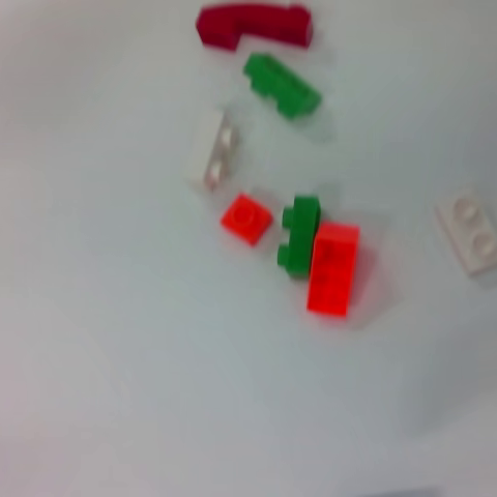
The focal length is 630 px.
- Which is the far one, the curved dark red block at x=225, y=23 or the bright red block at x=335, y=242?
A: the bright red block
B: the curved dark red block
- B
- Please, the length of the white block at x=478, y=245?
A: 3 centimetres
B: 15 centimetres
C: 32 centimetres
D: 7 centimetres
- A
- What's the camera depth reading for the white block at x=478, y=245?
A: 25 centimetres
B: 45 centimetres
- A
- Along whichever side is longest, how long is the bright red block at x=335, y=242 (cm)? No need to be exact.
- 4 centimetres.
- How far does the green block at x=273, y=80 extend at its longest (cm)? No need to be exact.
- 3 centimetres.
